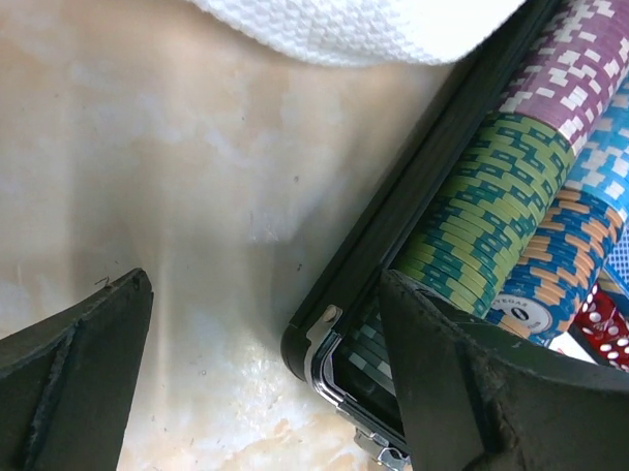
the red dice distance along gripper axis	1.0 centimetres.
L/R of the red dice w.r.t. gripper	Right.
